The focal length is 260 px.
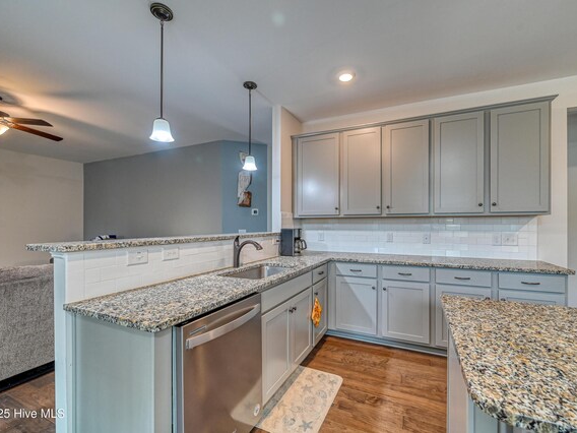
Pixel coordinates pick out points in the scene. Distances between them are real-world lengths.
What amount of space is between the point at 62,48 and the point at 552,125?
440cm

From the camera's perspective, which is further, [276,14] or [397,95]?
[397,95]

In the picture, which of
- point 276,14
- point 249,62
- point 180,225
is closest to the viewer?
point 276,14

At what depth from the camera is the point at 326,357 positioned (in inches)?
94.9

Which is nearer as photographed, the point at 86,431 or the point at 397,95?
the point at 86,431

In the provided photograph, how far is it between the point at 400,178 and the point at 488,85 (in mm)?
1235

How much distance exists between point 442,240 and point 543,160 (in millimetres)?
1132

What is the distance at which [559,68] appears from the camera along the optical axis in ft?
7.29

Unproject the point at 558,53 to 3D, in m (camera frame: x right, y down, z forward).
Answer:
(2.21, -1.33, 2.03)

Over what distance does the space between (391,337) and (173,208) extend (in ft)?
13.6

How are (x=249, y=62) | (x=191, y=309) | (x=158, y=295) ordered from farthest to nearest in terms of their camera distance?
1. (x=249, y=62)
2. (x=158, y=295)
3. (x=191, y=309)

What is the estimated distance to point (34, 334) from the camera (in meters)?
2.19

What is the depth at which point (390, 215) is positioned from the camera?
2.80 m

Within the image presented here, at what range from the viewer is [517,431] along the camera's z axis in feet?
2.06

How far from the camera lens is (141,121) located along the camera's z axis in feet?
12.1

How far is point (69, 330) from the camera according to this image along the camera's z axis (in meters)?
1.28

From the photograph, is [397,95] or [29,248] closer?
[29,248]

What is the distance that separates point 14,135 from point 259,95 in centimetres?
428

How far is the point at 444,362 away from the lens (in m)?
2.29

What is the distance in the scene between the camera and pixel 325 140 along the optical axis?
3.11m

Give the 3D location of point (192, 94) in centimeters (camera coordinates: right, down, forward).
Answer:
(-104, -134, 288)

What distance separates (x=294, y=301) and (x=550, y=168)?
8.28ft

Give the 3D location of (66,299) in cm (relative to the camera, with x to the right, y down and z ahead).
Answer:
(-105, 39, 128)
